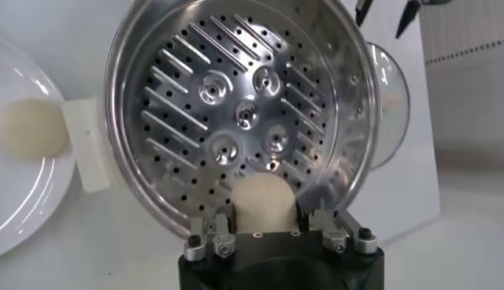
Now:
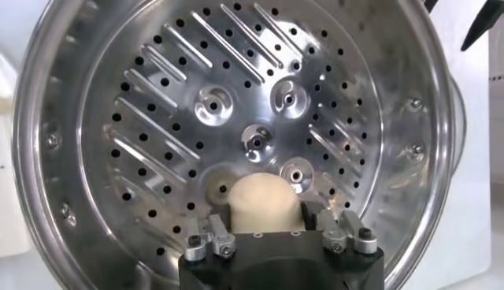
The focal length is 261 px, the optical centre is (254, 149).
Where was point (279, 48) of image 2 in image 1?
[255, 45]
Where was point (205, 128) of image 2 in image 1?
[208, 106]
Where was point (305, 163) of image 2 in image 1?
[282, 128]
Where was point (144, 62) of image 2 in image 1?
[161, 62]
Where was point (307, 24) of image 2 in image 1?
[274, 27]
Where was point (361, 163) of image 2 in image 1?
[323, 126]
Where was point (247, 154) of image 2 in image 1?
[239, 124]
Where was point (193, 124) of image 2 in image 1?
[200, 104]
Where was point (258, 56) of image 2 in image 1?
[241, 52]
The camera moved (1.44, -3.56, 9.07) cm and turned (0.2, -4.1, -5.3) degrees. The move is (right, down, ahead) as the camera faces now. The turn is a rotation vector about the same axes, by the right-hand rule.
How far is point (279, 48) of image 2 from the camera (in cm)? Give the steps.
In image 1: (255, 45)
Lens distortion: small
Corrected for the turn = (255, 45) rotated by (-0.2, 4.1, 5.3) degrees = (283, 47)
Parallax in x = 283 - 279 = 4 px, too small to triangulate
Estimated depth: about 23.9 cm
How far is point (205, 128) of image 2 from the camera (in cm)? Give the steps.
In image 1: (208, 106)
Lens distortion: small
Corrected for the turn = (208, 106) rotated by (-0.2, 4.1, 5.3) degrees = (231, 104)
Parallax in x = 231 - 205 = 26 px
Pixels from centre = 231 - 254 = -23 px
Depth = (focal length * move right - pixels from centre * move ahead) / parallax = (261 * 1.44 - (-23) * 9.07) / 26 = (375.84 - (-208.61)) / 26 = 584.45 / 26 = 22.5 cm
